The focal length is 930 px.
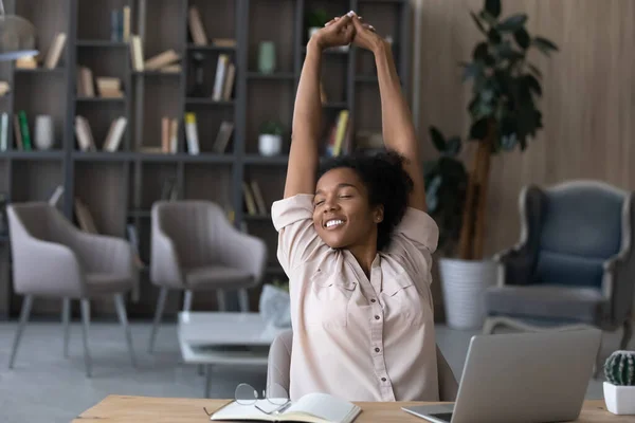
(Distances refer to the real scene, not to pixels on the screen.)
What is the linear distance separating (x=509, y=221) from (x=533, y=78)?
125cm

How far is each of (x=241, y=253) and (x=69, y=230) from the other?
1.08m

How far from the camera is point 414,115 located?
7102mm

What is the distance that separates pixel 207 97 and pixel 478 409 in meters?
5.42

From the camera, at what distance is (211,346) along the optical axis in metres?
4.39

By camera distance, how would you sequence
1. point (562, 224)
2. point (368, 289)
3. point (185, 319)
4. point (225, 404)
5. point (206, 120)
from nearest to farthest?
point (225, 404) → point (368, 289) → point (185, 319) → point (562, 224) → point (206, 120)

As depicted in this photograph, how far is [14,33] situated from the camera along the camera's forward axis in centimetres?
380

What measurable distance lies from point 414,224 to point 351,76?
4.67 meters

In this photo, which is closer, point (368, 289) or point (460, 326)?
point (368, 289)

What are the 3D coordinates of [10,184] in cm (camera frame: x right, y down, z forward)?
(-218, -19, 661)

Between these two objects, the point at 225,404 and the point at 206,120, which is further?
the point at 206,120

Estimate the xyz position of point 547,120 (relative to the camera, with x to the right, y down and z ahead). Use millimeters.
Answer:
(1785, -710, 7219)

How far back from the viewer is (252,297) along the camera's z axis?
699 centimetres

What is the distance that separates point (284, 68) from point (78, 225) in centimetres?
192

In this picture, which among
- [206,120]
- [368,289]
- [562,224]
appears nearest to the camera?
[368,289]

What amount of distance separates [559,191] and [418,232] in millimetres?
3993

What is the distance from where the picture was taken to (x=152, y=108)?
6.95 m

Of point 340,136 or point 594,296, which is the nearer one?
point 594,296

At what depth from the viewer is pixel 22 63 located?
6.52 m

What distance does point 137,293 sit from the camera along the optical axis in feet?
22.2

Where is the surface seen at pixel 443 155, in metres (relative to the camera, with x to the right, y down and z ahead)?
(0.91, -0.40, 6.68)

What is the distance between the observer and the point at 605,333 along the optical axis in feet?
21.1

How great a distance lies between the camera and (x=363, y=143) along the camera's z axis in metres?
6.86
